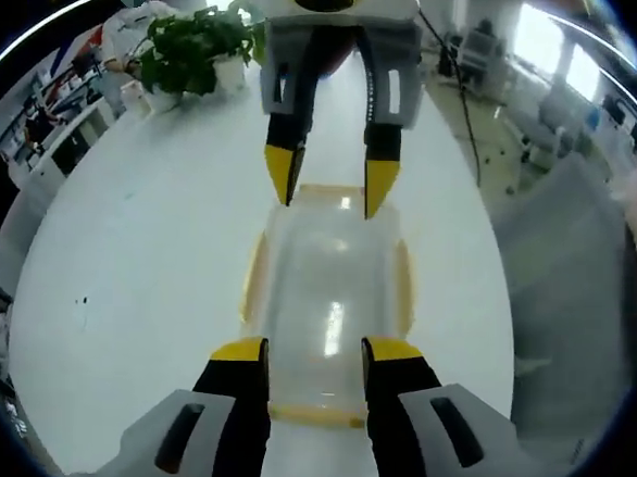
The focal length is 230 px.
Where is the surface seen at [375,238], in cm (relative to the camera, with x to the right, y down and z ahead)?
(6.4, 0.0, 25.3)

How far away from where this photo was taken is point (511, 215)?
3.879 feet

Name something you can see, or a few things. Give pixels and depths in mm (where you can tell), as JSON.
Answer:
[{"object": "white desk", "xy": [135, 296], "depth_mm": 220}, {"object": "clear container", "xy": [327, 296]}]

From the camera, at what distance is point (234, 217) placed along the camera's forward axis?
0.276 meters

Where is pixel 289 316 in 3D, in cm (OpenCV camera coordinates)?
(-2.7, 7.5, 21.2)

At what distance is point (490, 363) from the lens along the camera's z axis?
6.53 inches

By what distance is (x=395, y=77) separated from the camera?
0.099 meters

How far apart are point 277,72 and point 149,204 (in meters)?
0.318

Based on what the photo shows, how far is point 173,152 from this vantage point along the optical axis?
1.226 feet

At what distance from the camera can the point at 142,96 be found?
46.6 cm

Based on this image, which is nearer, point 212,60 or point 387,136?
point 387,136

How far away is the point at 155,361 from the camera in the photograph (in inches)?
7.11

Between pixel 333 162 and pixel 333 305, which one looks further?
pixel 333 162

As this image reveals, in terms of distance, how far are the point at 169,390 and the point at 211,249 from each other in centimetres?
17.6

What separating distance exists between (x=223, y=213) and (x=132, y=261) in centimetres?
15.9

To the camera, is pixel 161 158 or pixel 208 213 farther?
pixel 161 158

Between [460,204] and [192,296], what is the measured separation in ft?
1.168

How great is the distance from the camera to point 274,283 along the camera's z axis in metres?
0.231
